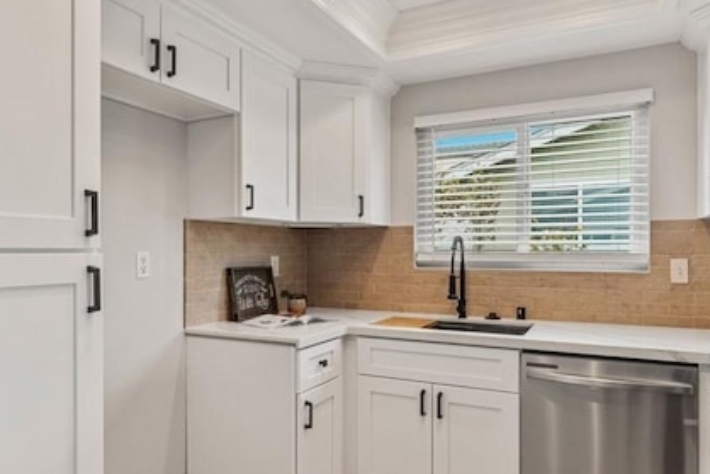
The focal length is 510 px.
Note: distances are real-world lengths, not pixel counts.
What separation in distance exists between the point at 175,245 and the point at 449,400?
4.79 feet

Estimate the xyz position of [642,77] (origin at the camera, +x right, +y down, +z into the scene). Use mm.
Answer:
(1431, -794, 2638)

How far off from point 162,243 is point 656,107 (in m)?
2.49

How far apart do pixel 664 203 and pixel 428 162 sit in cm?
124

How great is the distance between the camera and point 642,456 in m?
2.03

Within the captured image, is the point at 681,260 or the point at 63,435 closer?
the point at 63,435

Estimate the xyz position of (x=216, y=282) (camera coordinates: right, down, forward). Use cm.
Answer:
(-72, 24, 263)

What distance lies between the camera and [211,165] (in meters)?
2.40

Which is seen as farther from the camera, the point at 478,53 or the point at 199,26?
the point at 478,53

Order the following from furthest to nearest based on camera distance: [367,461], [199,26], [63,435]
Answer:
[367,461], [199,26], [63,435]

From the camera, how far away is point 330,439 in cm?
245

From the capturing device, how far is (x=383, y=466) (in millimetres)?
2479

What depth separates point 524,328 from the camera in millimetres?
2597

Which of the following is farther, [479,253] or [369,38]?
[479,253]

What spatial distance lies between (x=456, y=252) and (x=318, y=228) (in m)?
0.90

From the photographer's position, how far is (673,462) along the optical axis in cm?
199

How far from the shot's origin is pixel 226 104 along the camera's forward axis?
7.35 feet

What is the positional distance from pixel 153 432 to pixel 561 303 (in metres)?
2.13

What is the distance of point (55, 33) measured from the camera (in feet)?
3.96

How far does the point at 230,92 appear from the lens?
2.26m

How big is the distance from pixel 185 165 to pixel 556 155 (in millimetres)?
1939

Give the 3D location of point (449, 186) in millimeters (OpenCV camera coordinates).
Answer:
(558, -302, 3100)

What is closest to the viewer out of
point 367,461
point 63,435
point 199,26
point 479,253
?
point 63,435
